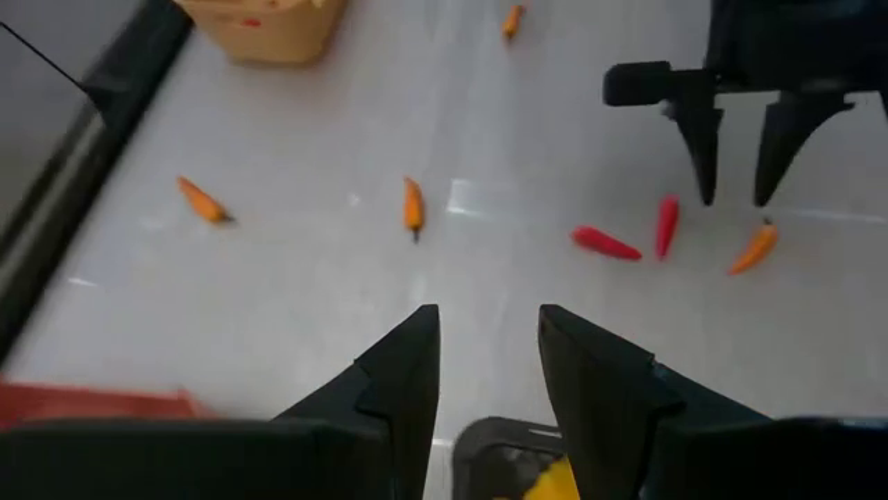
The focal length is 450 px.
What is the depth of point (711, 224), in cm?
37.5
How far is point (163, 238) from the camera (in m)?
0.402
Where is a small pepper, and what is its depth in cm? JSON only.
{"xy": [763, 242], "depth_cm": 35.6}
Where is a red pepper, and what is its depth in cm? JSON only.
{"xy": [590, 238], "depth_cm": 36.6}
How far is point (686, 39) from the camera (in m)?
0.467
